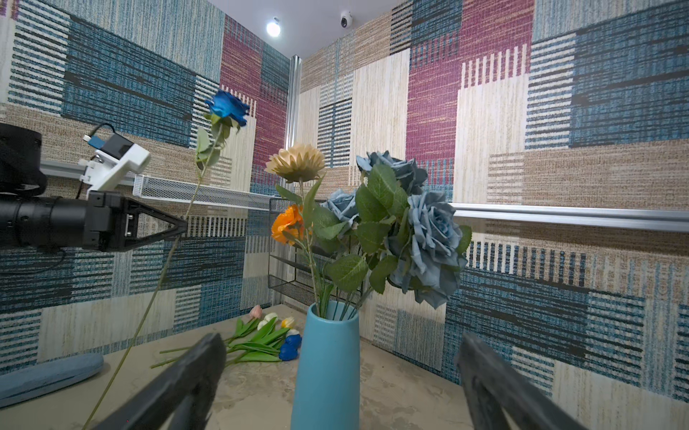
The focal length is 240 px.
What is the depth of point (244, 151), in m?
0.87
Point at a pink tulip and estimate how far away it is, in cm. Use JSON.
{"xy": [257, 312], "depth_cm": 77.8}
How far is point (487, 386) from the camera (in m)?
0.08
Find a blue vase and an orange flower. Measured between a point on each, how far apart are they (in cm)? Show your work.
Blue vase: at (326, 390), depth ~ 29.4 cm
Orange flower: at (288, 223), depth ~ 39.6 cm
Offset in the image plane ~ 19.8 cm
Depth offset = 39.6 - 29.4 = 10.2 cm
Total distance = sqrt(offset in the image plane**2 + depth offset**2) = sqrt(19.8**2 + 10.2**2) = 22.3 cm
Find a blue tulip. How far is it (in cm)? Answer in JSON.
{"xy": [288, 354], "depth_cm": 58.7}
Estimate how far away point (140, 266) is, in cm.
66.2
